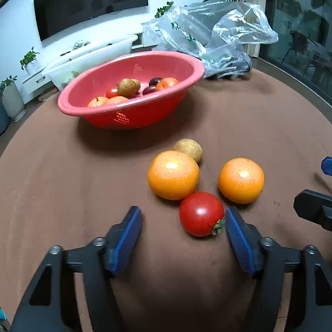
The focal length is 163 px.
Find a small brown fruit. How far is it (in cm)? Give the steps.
Position in the image: (189, 150)
Edge pixels: (177, 141), (202, 156)
Size in the image = √((202 − 177)² + (156 − 141)²) = 29 px
True size ≈ 2.6 cm
Depth = focal length × true size / size in the image = 163 × 2.6 / 29 = 14.6 cm
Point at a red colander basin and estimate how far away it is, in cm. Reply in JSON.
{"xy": [135, 116], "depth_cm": 15.0}
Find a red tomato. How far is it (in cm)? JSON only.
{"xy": [202, 213], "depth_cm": 10.0}
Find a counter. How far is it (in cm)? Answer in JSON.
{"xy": [57, 184], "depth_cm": 14.2}
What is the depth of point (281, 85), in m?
0.283
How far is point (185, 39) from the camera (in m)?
0.202
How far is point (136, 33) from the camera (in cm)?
122.8
